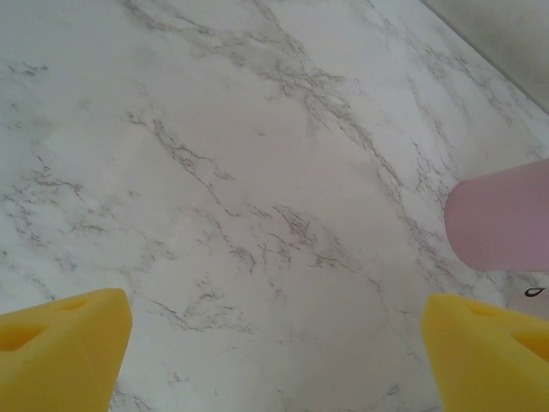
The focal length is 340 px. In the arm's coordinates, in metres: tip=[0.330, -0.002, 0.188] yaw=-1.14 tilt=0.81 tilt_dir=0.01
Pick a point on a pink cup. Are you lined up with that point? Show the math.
Pink cup: at (503, 225)
Where the gripper would land if lowered straight down: (186, 287)
Error right in the picture ≈ 0.278 m
Error up in the picture ≈ 0.059 m
Picture right, in the arm's axes = (cos(yaw), sin(yaw)) = (cos(-1.14), sin(-1.14)) = (0.418, -0.909)
Picture up, in the arm's axes = (-sin(yaw), cos(yaw)) = (0.909, 0.418)
Move = error right · picture right + error up · picture up = 0.278 · (0.418, -0.909) + 0.059 · (0.909, 0.418) = (0.170, -0.228) m
Target = tip + move = (0.330, -0.002) + (0.170, -0.228) = (0.500, -0.230) m
Distance to move = √(0.170² + (-0.228)²) = 0.284 m
Lined up (within 0.02 m)? 0.284 ≥ 0.02, so no
